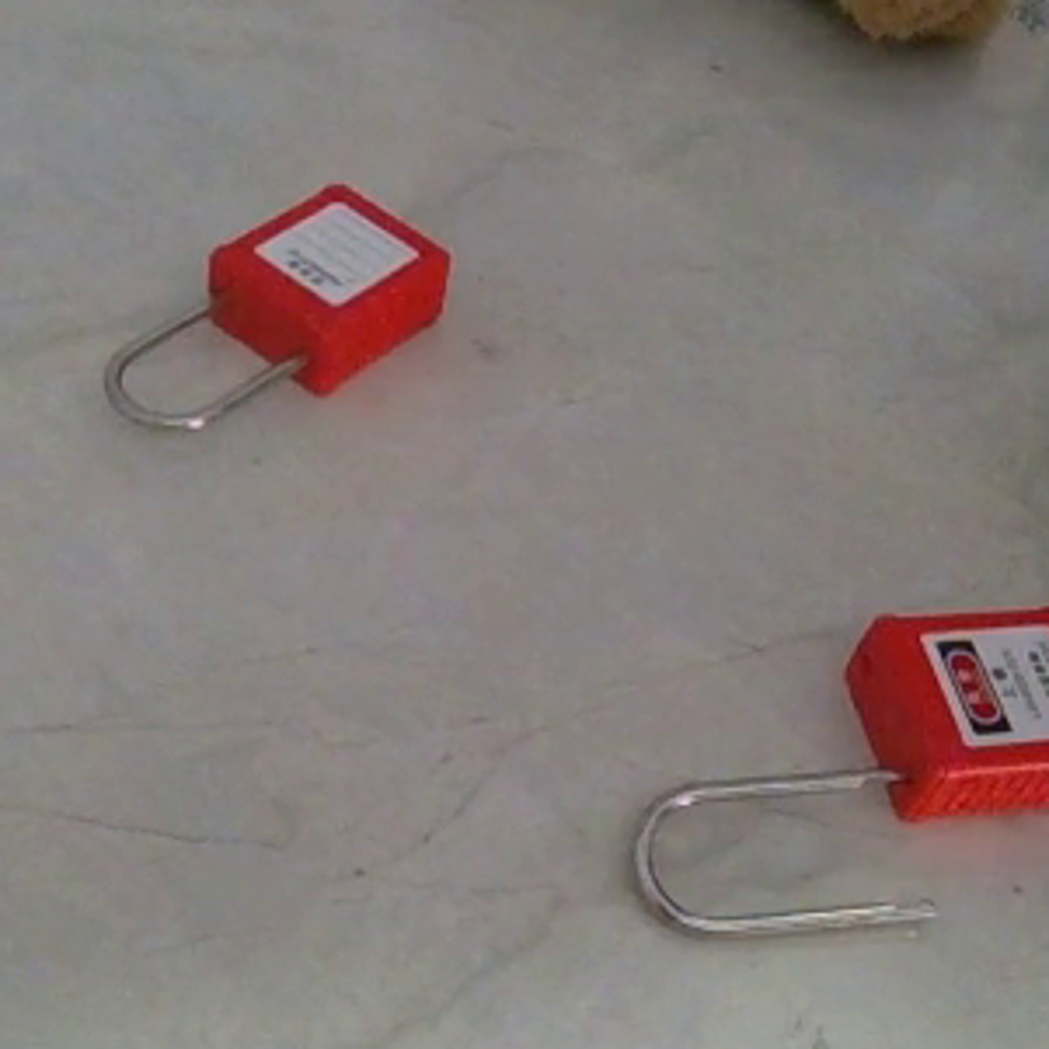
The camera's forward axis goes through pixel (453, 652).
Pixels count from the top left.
1. Report x, y, z in cm for the thin metal shackle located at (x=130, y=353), relative to the camera, with axes x right, y forward, z up.
-7.5, 31.8, 7.0
2. Determine the 3D coordinates of the padlock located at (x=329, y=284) in the camera frame, defined as x right, y forward, z up, and express them in cm.
-2.9, 31.6, 8.5
